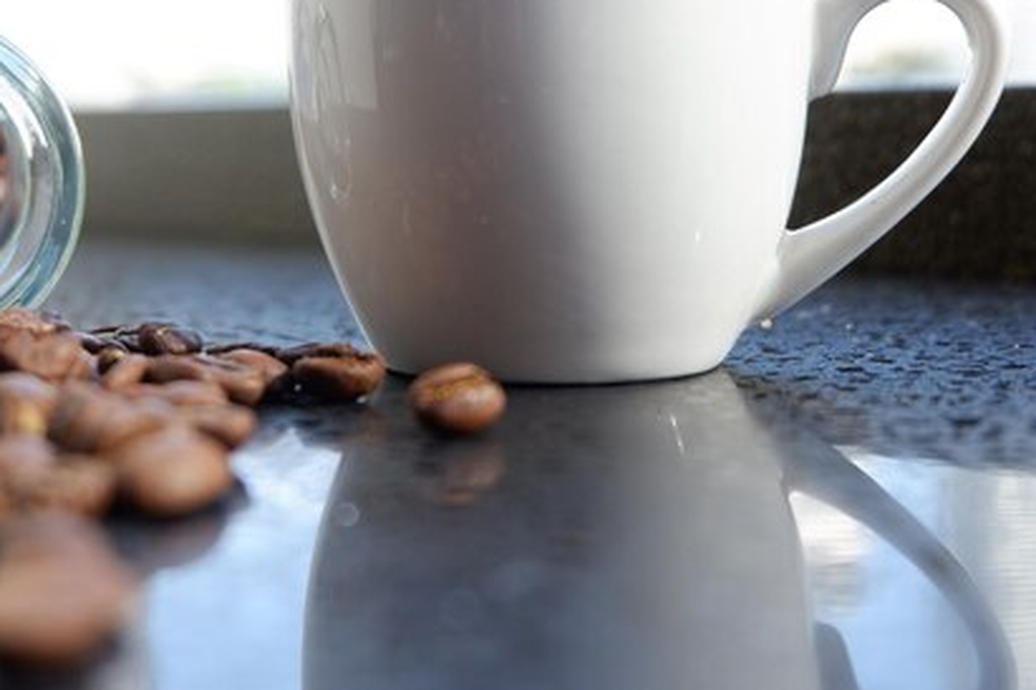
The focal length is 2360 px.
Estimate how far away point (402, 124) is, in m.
0.253
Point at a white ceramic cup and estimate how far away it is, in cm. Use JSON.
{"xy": [583, 124], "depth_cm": 24.7}
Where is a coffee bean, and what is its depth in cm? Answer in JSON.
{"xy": [49, 595], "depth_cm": 17.0}
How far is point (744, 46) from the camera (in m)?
0.251
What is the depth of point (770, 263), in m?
0.263
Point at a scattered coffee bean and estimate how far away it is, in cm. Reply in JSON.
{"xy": [172, 472], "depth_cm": 20.4}
